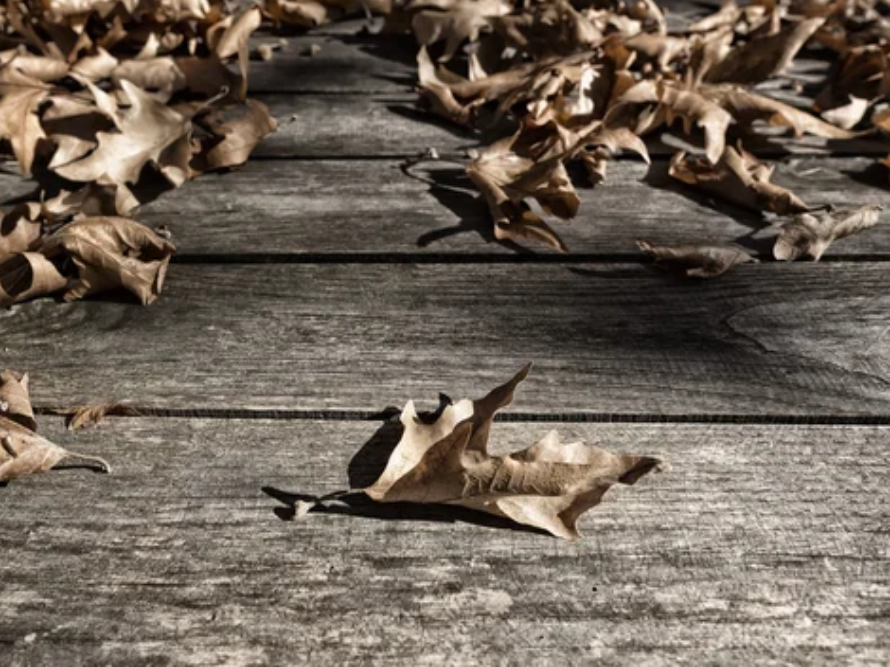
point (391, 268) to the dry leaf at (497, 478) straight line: 22.9 cm
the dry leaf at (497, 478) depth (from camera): 80.1 cm
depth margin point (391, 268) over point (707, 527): 21.7 cm
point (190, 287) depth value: 98.5 cm
